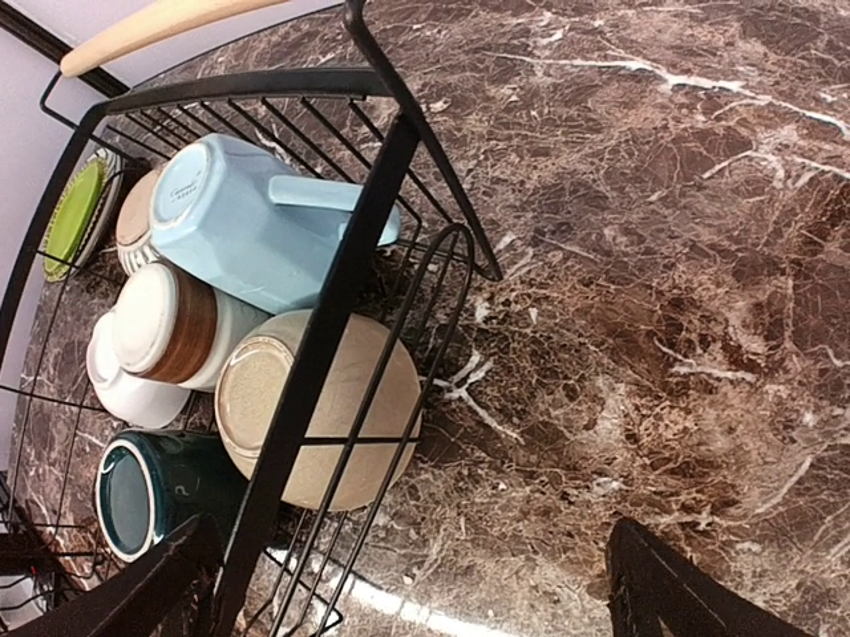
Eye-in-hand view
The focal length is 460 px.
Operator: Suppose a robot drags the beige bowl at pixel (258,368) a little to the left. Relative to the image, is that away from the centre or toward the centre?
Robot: Away from the centre.
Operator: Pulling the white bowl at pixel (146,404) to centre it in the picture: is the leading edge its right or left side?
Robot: Right.
